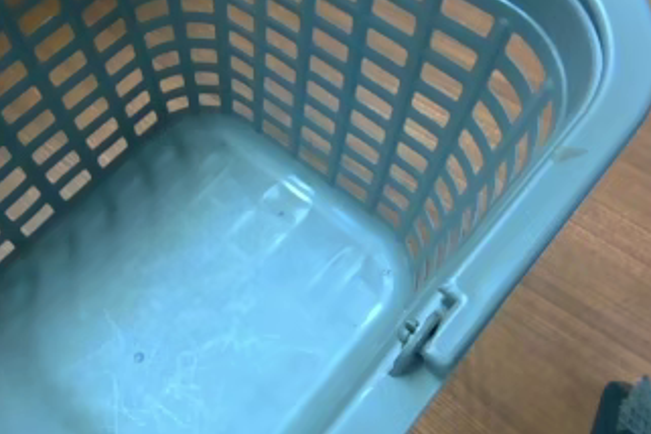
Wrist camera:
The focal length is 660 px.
Which way, and how far, should the hand shift sideways to be centered on the basket at pixel (122, 163)?
Left: 4.2 inches
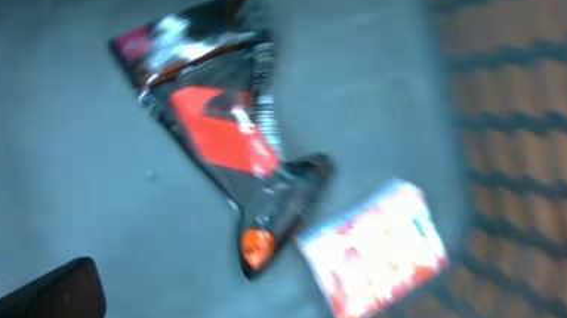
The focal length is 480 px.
Which way, and how far, should the hand shift sideways to be centered on the red packet at pixel (376, 253)?
Right: 0.7 inches
